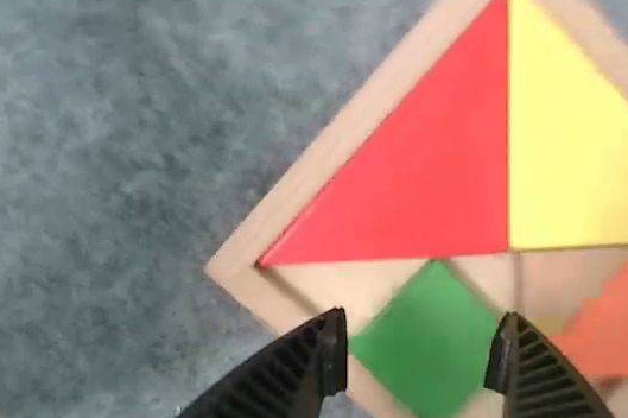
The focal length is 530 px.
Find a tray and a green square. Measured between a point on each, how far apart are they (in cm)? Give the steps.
Tray: pixel (248, 274), depth ≈ 14.9 cm
Green square: pixel (431, 354), depth ≈ 15.3 cm
Difference in the image plane ≈ 5.6 cm
Depth difference = 15.3 - 14.9 = 0.4 cm
Straight-line distance = sqrt(difference in the image plane^2 + depth difference^2) = sqrt(5.6^2 + 0.4^2) = 5.6 cm
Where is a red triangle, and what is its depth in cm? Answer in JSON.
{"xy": [432, 170], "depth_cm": 14.4}
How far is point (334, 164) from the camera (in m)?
0.144
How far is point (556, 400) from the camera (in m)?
0.098
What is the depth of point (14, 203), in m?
0.150
